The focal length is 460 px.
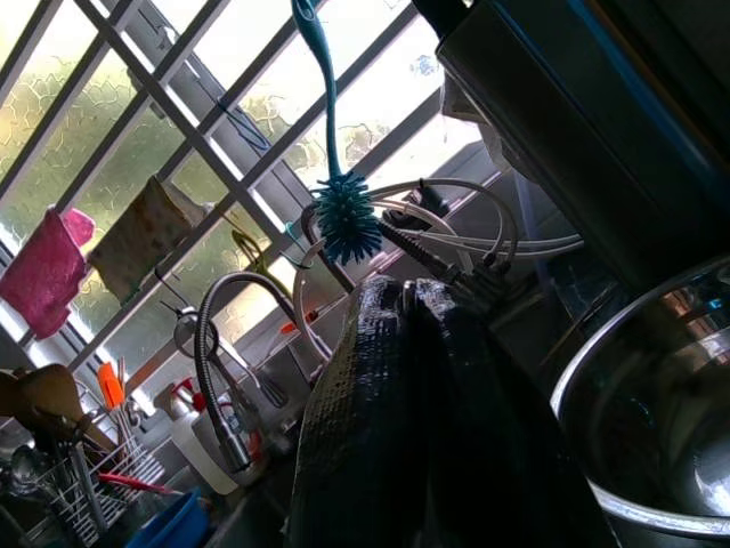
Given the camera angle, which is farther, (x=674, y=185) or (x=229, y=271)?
(x=229, y=271)

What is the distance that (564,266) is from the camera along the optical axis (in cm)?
50.0

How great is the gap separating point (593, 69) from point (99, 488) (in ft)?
2.816

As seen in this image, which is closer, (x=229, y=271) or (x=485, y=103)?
(x=485, y=103)

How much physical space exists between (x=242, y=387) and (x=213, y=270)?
19.8 cm

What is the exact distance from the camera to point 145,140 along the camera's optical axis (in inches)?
30.01

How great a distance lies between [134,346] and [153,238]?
0.751ft

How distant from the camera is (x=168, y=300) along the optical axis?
2.528ft

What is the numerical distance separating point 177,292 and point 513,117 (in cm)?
64.6

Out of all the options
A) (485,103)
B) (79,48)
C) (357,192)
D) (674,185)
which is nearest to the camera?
(674,185)

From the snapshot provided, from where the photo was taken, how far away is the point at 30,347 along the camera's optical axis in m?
0.911

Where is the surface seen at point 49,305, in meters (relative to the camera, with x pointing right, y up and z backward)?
(-0.611, -0.076, -0.856)

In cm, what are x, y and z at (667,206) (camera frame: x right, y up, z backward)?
(18.4, 3.7, -27.3)

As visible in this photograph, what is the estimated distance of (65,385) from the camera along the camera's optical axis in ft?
2.399

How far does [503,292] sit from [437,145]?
0.280 m

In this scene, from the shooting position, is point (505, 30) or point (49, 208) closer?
point (505, 30)

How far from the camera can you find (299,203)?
71.0 cm

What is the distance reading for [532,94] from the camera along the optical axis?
0.935 ft

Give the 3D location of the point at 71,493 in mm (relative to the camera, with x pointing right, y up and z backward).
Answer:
(-461, -355, -692)

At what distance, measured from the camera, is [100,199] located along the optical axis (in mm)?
816

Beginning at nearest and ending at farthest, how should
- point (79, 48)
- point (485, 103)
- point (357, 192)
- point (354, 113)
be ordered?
1. point (485, 103)
2. point (357, 192)
3. point (354, 113)
4. point (79, 48)

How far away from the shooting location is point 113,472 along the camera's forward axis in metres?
0.738

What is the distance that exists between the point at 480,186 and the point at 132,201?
1.940ft
